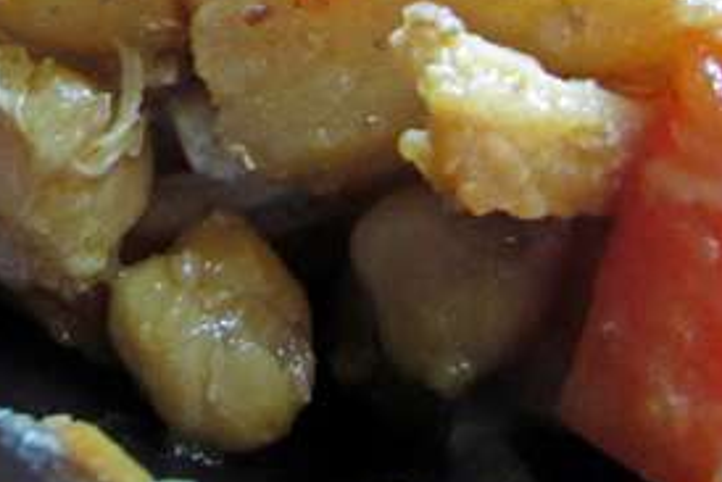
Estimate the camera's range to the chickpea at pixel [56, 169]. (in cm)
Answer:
15.5 cm
